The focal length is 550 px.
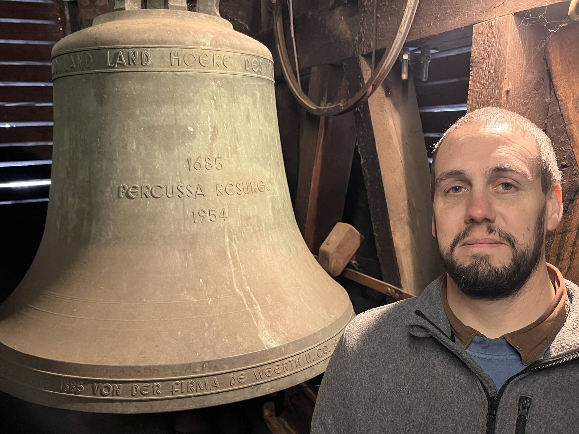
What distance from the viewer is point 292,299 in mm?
1280

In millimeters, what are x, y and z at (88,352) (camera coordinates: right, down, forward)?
(-404, 273, 1089)

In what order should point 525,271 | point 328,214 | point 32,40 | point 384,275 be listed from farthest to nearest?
point 32,40 → point 328,214 → point 384,275 → point 525,271

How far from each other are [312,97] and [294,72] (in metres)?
0.28

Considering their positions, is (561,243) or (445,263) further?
(561,243)

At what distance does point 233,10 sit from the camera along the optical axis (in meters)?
2.56

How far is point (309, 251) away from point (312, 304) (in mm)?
211

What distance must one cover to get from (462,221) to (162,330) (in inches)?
24.8

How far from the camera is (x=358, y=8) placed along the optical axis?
1926 millimetres

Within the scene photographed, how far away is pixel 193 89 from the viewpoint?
122 cm

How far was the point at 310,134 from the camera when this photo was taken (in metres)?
2.40

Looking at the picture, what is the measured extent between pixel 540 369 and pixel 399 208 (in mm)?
1129

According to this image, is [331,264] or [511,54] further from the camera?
[331,264]

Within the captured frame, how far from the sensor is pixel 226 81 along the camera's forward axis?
1.26 metres

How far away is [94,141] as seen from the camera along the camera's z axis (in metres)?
1.25

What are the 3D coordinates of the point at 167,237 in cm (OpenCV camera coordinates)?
(-27, 5, 122)

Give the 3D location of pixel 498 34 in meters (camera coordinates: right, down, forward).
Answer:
(0.52, -0.46, 1.39)

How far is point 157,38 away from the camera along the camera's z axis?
3.90 feet

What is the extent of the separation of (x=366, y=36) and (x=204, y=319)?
1.21 metres

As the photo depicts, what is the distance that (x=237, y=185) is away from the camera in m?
1.28

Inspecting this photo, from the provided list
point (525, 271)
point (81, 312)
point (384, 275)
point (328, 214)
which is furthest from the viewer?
point (328, 214)

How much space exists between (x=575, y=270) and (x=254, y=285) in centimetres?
76

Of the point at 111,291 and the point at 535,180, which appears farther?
the point at 111,291
